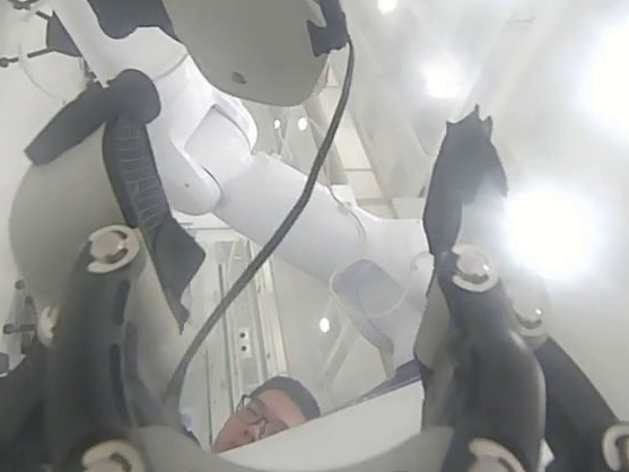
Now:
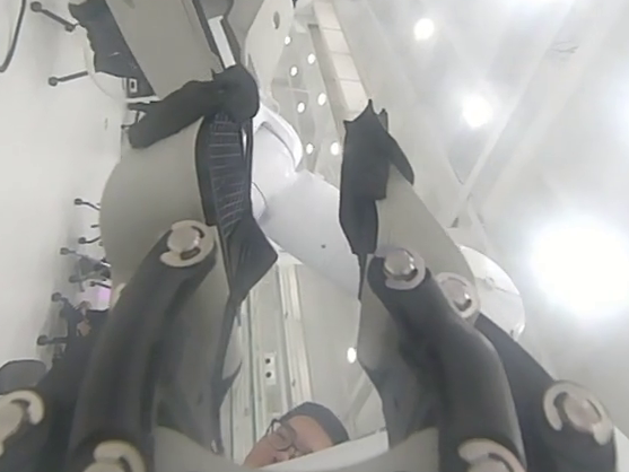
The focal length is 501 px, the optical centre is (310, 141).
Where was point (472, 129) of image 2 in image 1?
[436, 101]
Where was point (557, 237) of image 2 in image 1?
[519, 203]
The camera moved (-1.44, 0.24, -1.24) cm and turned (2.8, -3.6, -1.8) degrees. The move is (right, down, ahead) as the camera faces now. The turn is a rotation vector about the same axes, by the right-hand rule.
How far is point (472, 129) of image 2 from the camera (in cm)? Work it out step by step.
In image 1: (436, 101)
Lens distortion: small
Corrected for the turn = (436, 101) rotated by (-2.8, 3.6, 1.8) degrees = (471, 130)
Parallax in x = 471 - 472 = -1 px, too small to triangulate
Estimated depth: about 649.2 cm
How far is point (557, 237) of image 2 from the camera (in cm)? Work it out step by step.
In image 1: (519, 203)
Lens distortion: small
Corrected for the turn = (519, 203) rotated by (-2.8, 3.6, 1.8) degrees = (556, 238)
Parallax in x = 556 - 557 = -1 px, too small to triangulate
Estimated depth: about 552.0 cm
